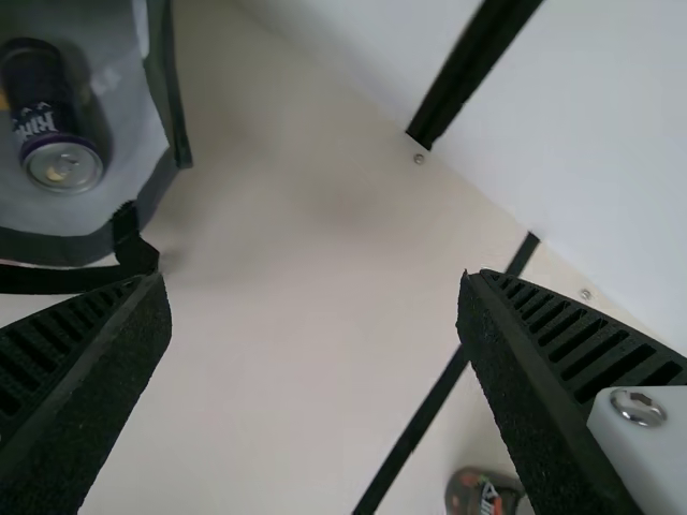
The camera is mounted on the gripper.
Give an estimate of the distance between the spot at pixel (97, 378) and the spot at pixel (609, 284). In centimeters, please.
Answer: Roughly 55.2 centimeters
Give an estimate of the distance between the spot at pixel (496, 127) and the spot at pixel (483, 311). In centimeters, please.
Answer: Roughly 38.3 centimeters
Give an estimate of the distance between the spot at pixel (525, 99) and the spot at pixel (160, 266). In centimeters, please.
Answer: Roughly 38.2 centimeters
